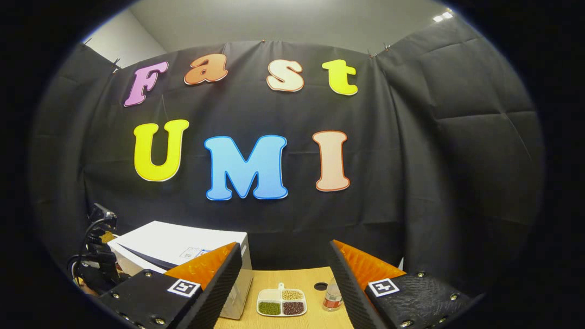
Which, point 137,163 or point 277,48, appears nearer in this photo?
point 137,163

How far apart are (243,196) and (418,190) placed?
682 millimetres

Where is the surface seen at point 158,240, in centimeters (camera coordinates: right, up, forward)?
(-38.5, -24.4, 33.8)

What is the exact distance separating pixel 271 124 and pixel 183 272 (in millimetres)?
664

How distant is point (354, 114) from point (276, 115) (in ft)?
1.19

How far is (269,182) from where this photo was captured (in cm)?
65.9

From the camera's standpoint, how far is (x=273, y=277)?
1.704 ft

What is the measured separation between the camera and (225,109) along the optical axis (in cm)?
65.0

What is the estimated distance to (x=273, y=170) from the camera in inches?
26.19

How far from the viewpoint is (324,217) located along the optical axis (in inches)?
26.83

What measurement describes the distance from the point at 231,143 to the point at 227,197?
9.46 inches

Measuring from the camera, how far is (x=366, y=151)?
2.382 feet

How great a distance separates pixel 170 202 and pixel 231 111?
509mm

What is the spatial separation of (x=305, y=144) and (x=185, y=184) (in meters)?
0.53

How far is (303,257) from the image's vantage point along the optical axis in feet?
2.14

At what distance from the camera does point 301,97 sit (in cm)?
71.5

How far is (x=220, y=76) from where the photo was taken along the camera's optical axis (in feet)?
2.14

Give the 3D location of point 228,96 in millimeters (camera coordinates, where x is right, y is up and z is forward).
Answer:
(-271, 338, 657)

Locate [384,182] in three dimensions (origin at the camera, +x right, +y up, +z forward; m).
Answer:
(0.410, -0.084, 0.687)
